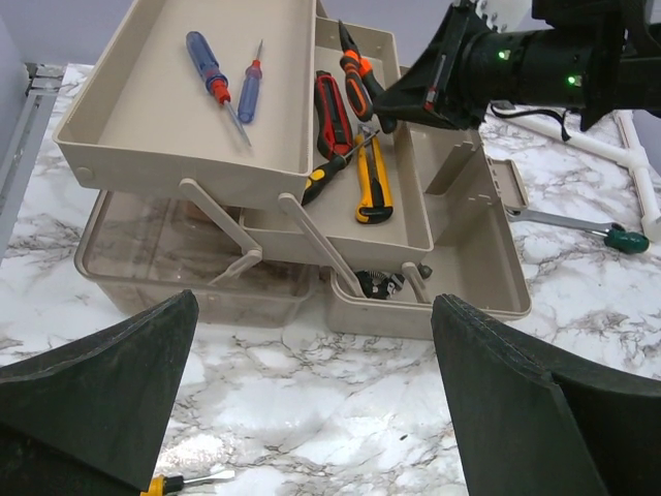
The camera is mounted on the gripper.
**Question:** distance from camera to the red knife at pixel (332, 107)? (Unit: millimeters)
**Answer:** 477

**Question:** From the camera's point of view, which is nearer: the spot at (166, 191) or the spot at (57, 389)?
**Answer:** spot at (57, 389)

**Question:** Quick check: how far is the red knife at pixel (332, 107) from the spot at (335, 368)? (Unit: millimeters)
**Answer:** 301

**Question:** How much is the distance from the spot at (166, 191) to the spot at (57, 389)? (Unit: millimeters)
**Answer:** 244

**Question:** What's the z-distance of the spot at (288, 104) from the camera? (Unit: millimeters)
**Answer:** 378

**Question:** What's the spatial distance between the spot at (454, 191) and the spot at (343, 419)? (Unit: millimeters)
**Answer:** 366

